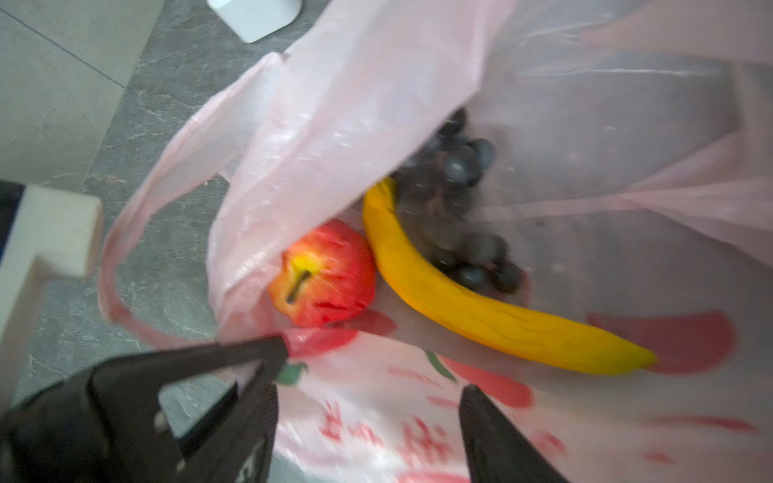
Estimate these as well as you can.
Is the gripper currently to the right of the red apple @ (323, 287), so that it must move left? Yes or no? yes
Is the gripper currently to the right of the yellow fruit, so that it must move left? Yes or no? no
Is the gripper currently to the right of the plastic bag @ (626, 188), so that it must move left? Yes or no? no
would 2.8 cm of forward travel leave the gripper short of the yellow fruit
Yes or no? yes
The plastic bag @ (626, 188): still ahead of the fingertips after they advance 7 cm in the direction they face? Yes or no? yes
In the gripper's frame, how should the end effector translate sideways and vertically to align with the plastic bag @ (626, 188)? right: 16.0 cm; up: 4.0 cm
